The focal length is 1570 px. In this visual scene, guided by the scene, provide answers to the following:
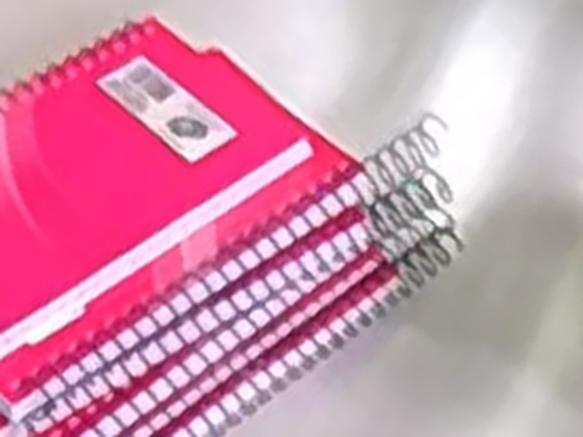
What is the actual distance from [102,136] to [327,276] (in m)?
0.084

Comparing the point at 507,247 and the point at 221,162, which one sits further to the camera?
the point at 507,247

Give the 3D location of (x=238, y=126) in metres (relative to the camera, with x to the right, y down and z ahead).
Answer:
(-0.017, -0.029, 0.502)

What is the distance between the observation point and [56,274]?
45.8 centimetres

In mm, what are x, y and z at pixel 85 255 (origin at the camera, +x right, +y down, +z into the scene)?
(-59, 11, 461)

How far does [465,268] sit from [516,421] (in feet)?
0.203

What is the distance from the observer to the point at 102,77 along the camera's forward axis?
520 mm

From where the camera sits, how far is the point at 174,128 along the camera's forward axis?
1.651 feet

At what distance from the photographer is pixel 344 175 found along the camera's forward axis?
0.490 metres

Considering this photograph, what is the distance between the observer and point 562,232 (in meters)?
0.562

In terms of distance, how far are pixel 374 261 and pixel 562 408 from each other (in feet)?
0.255

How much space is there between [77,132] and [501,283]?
0.154 m

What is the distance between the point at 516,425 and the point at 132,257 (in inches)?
5.36

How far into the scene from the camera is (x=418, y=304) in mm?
532

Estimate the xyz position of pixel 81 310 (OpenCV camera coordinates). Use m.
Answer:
(-0.060, 0.027, 0.459)

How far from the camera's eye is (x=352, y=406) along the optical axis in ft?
1.667

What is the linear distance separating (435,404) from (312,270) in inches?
2.51

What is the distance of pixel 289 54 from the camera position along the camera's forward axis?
61.4cm

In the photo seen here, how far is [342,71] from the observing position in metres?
0.607

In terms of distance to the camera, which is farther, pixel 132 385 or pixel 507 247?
pixel 507 247

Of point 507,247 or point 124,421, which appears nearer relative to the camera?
point 124,421
